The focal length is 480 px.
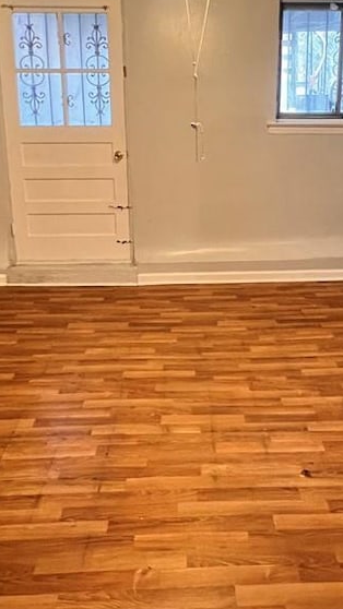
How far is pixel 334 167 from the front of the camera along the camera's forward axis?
350 cm

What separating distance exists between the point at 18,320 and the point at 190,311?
116 cm

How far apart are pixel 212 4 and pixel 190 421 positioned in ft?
9.02

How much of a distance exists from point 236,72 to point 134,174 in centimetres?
109

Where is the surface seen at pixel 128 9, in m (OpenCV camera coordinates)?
(-0.32, -2.12, 3.07)

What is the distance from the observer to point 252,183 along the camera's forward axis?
3574mm

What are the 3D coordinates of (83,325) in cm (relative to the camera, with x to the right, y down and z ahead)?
(-56, 9, 326)

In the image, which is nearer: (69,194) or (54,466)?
(54,466)

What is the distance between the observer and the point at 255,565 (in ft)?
5.70

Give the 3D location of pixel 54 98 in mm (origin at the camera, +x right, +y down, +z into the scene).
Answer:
(-877, -1547, 3368)

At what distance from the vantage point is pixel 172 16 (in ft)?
10.1

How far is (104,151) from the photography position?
3.49 metres

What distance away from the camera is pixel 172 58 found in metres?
3.19

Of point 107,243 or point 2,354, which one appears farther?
point 107,243

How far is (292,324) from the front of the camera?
10.4ft

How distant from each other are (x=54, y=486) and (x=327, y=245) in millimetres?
2672

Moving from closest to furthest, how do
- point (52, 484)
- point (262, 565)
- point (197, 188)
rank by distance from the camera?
point (262, 565), point (52, 484), point (197, 188)

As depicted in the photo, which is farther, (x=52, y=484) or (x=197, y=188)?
(x=197, y=188)

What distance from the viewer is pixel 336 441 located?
2.20 m

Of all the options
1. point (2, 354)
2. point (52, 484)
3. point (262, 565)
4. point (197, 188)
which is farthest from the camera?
point (197, 188)

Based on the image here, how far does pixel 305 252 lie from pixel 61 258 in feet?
6.42

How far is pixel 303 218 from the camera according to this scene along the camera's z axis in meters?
3.68

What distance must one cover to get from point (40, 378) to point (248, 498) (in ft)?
4.26
